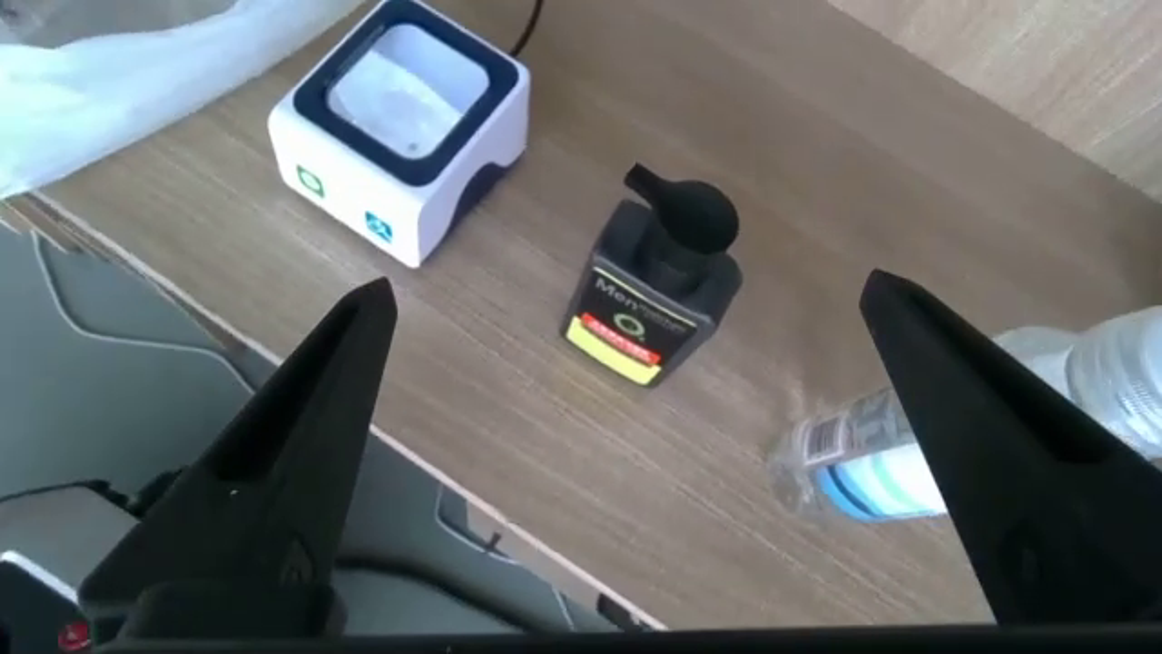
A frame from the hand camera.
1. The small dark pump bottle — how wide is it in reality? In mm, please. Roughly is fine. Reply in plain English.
The breadth of the small dark pump bottle is about 62 mm.
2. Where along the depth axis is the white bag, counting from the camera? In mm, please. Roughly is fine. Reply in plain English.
From where the picture was taken, the white bag is about 281 mm away.
